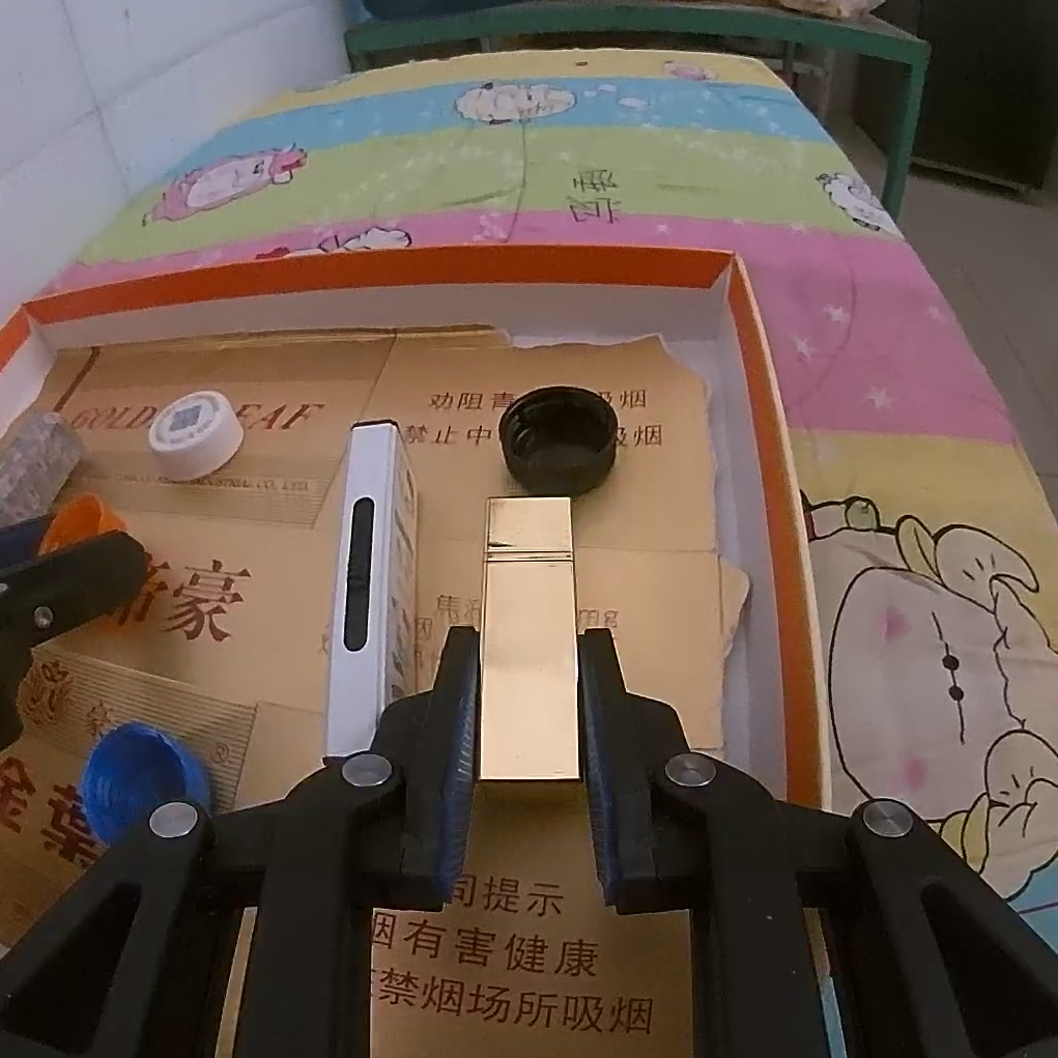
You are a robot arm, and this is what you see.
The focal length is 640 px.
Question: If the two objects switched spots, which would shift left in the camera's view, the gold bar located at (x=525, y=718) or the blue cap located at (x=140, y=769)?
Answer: the gold bar

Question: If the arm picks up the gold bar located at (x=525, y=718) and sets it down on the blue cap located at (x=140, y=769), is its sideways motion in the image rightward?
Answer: no

